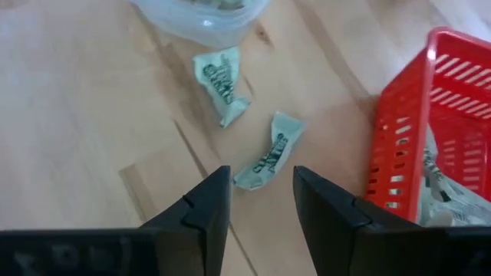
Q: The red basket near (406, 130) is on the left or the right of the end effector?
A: right
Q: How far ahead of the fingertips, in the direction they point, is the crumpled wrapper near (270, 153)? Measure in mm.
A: roughly 47 mm
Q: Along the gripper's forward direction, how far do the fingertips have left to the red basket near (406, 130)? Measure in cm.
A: roughly 2.9 cm
